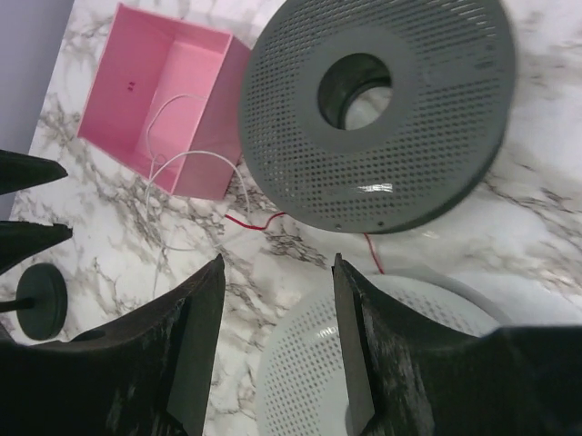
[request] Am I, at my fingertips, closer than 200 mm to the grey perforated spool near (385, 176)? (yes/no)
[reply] yes
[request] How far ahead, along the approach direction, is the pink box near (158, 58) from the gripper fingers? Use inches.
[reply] 13.4 in
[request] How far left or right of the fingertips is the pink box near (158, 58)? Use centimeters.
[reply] left by 15.2 cm
